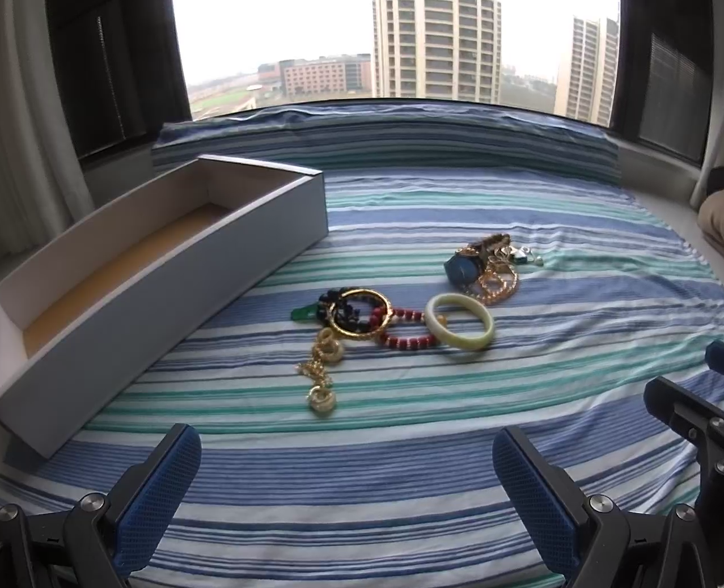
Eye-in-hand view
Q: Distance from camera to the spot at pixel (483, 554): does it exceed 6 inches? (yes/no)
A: yes
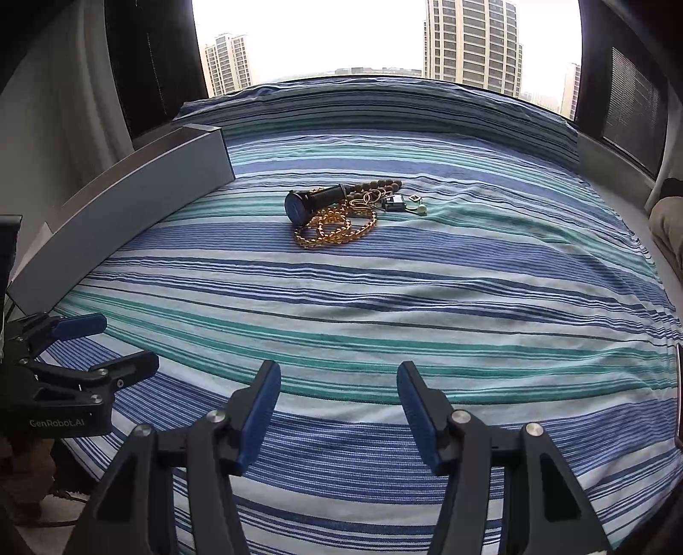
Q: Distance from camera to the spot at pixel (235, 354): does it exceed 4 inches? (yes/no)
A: yes
